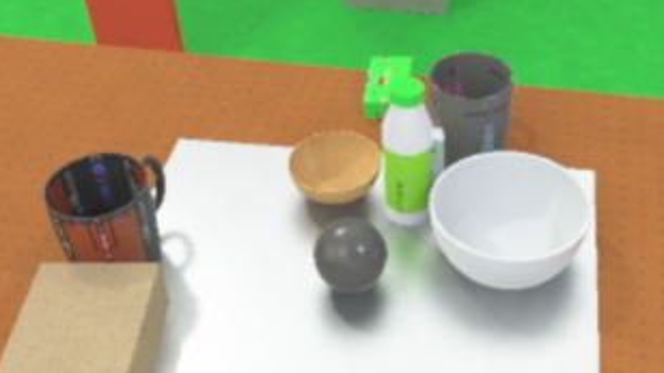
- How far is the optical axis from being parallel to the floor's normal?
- 49°.
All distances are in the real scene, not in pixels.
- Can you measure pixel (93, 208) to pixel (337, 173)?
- 24.2 cm.
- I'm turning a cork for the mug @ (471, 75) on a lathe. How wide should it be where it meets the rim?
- 8.3 cm.
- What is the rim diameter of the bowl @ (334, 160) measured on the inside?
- 9.1 cm.
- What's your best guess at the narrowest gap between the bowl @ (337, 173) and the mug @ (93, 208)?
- 11.7 cm.
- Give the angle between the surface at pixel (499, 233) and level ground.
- 0°.
